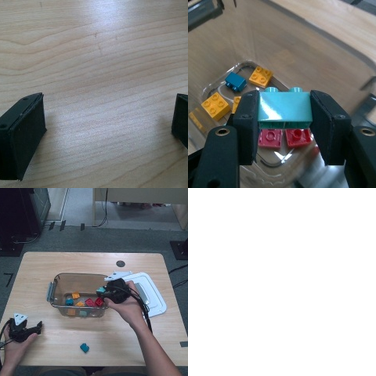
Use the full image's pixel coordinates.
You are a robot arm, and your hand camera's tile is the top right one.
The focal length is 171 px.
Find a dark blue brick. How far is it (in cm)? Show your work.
Pixel: (235, 81)
Opposite edges: (227, 75), (243, 88)
Size in the image = sqrt((243 - 227)^2 + (88 - 75)^2) = 21 px
Real size: about 3.6 cm
Depth = focal length * real size / size in the image = 171 * 3.6 / 21 = 29.3 cm
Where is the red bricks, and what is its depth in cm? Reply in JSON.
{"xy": [298, 139], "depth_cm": 23.1}
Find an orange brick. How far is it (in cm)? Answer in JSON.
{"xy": [215, 105], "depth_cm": 26.1}
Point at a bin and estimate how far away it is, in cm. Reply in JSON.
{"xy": [363, 66], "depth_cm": 15.7}
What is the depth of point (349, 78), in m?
0.178
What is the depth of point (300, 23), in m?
0.189
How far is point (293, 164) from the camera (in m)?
0.236
